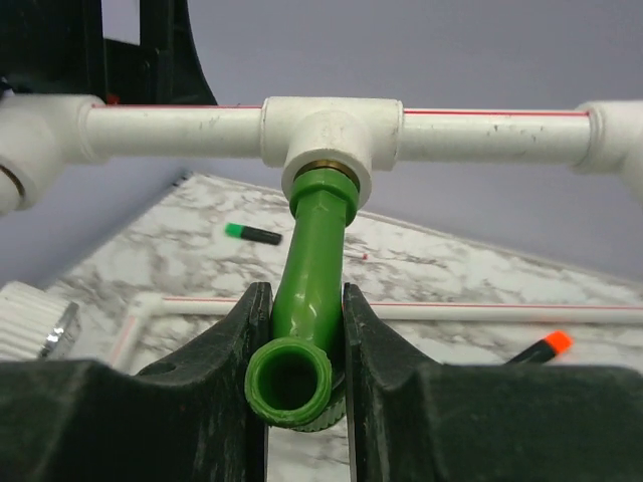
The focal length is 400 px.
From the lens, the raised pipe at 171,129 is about 7.1 in away.
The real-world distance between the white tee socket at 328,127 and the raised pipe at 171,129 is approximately 3.0 in.
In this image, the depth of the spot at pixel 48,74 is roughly 7.8 in.
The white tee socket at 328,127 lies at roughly 6.3 in from the camera.
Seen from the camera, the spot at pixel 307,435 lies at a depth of 17.8 in.
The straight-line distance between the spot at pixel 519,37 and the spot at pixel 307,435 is 21.8 in.
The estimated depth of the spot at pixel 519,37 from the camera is 19.5 in.
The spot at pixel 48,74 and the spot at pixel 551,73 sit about 21.7 in from each other.
